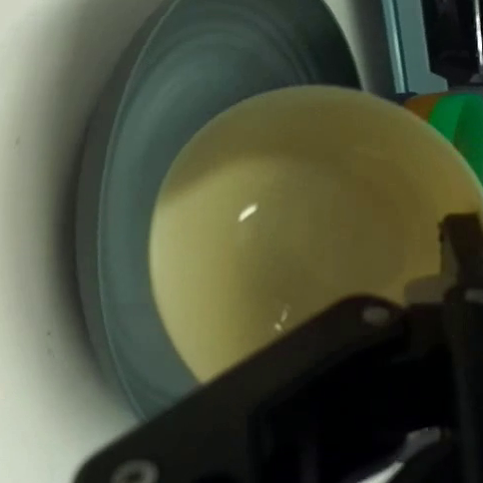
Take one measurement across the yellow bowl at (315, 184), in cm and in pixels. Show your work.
True size ≈ 8.0 cm
Opposite edges: (150, 270), (454, 149)
Size in the image = √((454 - 150)² + (270 - 149)²) = 327 px
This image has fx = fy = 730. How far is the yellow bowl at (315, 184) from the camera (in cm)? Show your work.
Depth = focal length · true size / size in the image = 730 · 8.0 / 327 = 17.9 cm
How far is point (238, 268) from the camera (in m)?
0.182
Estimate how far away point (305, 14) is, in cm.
41.2
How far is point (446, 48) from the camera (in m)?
0.514
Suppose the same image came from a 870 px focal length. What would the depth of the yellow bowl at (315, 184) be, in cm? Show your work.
Depth = focal length · true size / size in the image = 870 · 8.0 / 327 = 21.3 cm
